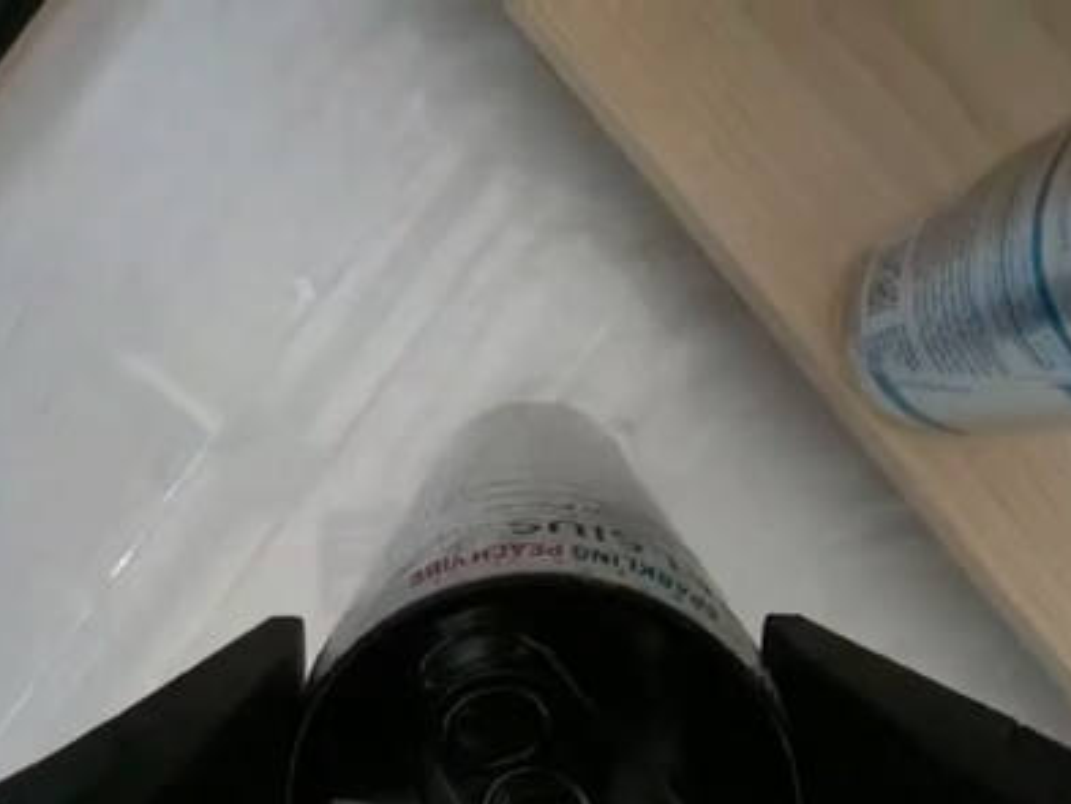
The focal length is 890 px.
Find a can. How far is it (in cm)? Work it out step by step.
Location: (543, 794)
Edge pixels: (309, 690), (772, 690)
Apparent span = 772 − 309 = 463 px
True span ≈ 4.8 cm
Depth = focal length × true span / apparent span = 890 × 4.8 / 463 = 9.2 cm
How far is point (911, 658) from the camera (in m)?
0.251
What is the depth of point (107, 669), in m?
0.263
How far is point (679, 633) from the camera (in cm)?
9.0
